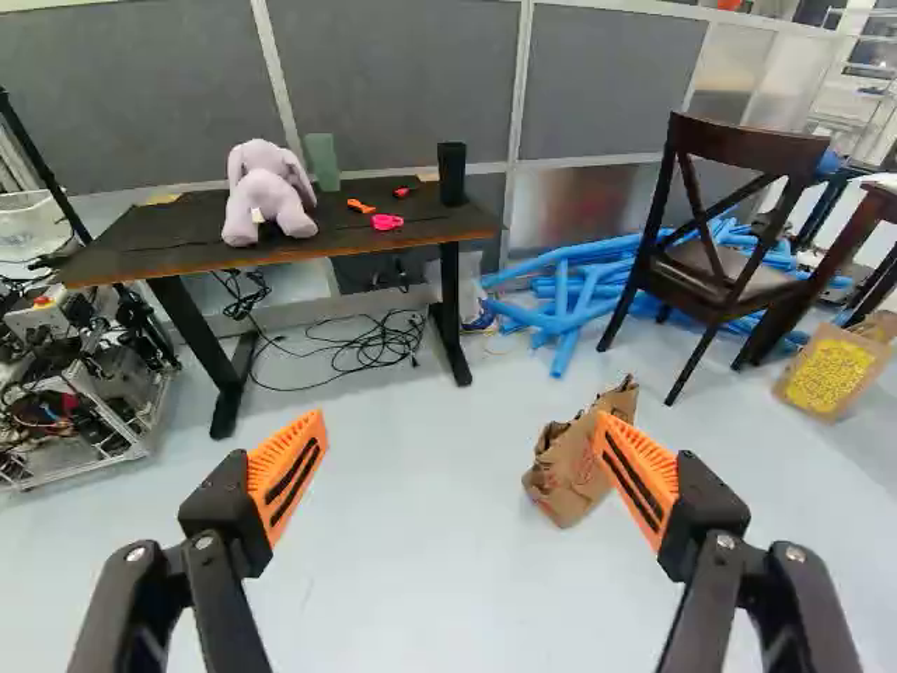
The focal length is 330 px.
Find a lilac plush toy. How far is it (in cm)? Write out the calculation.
Position in the image: (264, 194)
Edge pixels: (228, 194), (313, 190)
Span in pixels = √((313 - 228)² + (194 - 190)²) = 85 px
Physical span ≈ 22.4 cm
Depth = focal length × physical span / span in pixels = 330 × 22.4 / 85 = 87.0 cm
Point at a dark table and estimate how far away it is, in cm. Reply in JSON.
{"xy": [128, 251], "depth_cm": 84.3}
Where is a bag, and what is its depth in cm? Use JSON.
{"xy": [564, 470], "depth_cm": 85.0}
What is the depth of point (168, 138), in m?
1.128
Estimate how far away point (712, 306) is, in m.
1.084
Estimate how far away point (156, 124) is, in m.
1.094
